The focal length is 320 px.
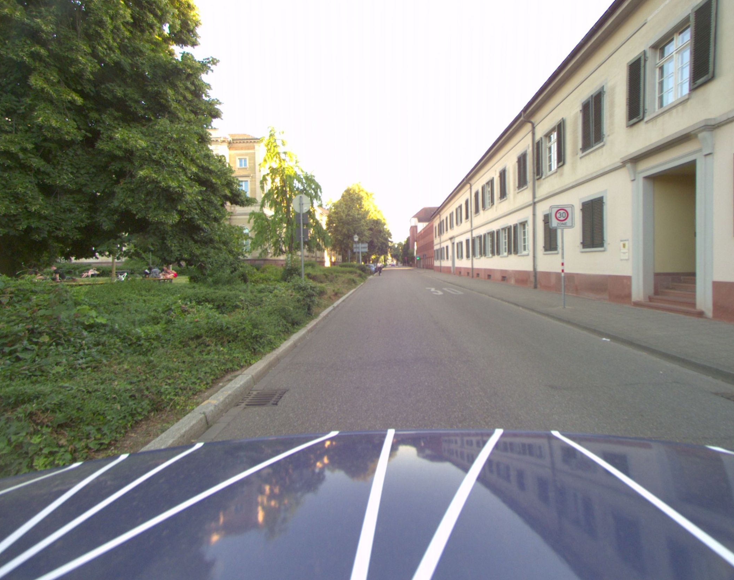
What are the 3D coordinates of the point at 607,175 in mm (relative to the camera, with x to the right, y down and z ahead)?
(7352, -3494, 8971)

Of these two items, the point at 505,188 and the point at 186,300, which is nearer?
the point at 186,300

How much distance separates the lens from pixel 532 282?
14771mm

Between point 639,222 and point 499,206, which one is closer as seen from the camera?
point 639,222

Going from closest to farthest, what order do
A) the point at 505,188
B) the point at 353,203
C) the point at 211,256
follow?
1. the point at 211,256
2. the point at 505,188
3. the point at 353,203

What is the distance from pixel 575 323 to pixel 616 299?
110 inches

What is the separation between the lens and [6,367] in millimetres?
3196

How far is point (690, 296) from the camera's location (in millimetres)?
7396

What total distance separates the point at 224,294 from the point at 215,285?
534mm

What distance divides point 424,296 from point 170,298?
10.2m

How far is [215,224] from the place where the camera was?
973cm

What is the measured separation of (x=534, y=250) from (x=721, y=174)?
8.40 m

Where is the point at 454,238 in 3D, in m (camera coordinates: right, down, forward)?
(9.29, -5.40, 32.42)

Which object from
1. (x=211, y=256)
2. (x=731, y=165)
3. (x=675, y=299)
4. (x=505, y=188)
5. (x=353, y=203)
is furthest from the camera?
(x=353, y=203)

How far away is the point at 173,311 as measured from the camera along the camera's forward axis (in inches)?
252

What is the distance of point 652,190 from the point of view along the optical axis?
7.69m

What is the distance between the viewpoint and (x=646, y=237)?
7.81 m

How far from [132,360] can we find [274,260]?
44219 mm

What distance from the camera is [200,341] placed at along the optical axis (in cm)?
495

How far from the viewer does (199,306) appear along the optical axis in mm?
7384

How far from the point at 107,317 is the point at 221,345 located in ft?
8.48

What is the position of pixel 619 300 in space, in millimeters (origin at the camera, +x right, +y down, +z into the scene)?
(7477, 315, 8879)

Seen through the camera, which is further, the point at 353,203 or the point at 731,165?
the point at 353,203
